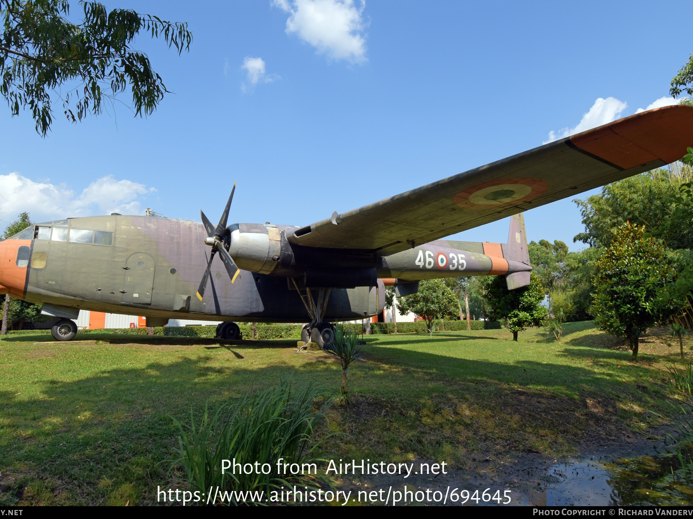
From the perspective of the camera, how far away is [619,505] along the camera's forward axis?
4.41 m

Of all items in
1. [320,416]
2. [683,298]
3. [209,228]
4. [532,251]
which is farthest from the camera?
[532,251]

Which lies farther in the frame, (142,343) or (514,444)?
(142,343)

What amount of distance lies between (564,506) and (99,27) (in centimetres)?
926

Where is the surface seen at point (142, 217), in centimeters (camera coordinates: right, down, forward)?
(-739, -150, 1332)

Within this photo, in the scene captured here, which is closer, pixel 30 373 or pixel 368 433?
pixel 368 433

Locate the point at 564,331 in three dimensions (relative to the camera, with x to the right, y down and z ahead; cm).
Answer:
(1473, 486, 2588)

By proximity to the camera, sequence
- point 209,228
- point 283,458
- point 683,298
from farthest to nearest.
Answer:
point 209,228
point 683,298
point 283,458

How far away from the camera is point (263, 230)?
11915mm

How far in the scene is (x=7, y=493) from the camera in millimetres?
3524

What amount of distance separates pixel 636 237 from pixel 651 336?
764 centimetres

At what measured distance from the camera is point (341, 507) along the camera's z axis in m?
4.12

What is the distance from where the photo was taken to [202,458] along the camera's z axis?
3.62m

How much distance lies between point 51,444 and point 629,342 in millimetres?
18688

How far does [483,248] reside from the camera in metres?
20.0

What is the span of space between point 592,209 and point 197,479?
35.9 metres

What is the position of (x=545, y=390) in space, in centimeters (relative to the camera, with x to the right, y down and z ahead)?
(479, 315, 920)

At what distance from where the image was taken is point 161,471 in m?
4.31

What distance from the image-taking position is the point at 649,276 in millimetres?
15047

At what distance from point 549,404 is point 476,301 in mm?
73895

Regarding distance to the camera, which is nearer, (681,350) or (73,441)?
(73,441)

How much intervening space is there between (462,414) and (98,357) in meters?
9.92

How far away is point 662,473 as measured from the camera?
544 centimetres
